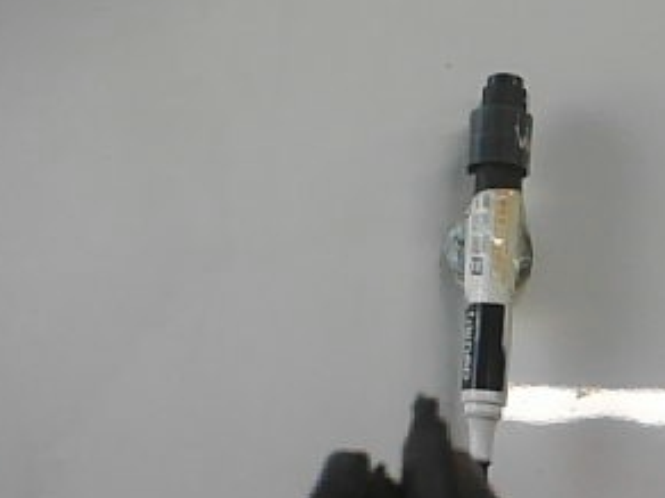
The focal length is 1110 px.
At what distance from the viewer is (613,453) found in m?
0.363

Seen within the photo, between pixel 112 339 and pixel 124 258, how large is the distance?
2.8 cm

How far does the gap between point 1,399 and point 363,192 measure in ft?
0.455

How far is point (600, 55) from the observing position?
15.43 inches

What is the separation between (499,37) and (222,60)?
0.098 m

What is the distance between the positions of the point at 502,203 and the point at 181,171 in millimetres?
112

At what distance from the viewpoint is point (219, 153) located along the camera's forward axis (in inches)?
15.40

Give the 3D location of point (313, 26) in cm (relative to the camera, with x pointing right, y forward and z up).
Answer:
(-0.7, 40.0, 7.9)

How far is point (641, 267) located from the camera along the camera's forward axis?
0.375 metres

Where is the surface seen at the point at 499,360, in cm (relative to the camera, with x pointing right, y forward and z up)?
(5.2, 34.6, -3.5)

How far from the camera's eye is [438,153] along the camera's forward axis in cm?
38.7

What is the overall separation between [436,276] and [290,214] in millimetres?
54

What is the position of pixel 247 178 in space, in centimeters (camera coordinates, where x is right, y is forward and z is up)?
(-2.9, 38.9, 2.4)

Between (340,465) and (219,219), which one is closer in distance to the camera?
(340,465)

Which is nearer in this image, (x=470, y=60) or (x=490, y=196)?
(x=490, y=196)

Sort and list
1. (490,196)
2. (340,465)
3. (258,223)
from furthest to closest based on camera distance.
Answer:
(258,223) → (490,196) → (340,465)

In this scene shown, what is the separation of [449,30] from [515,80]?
0.135ft

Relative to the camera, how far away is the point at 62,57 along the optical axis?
0.401 m

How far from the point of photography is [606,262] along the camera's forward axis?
1.234 ft

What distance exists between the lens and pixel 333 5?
0.401m

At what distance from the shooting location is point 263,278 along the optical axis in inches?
15.02

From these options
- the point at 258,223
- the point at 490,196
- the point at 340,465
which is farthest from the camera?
the point at 258,223
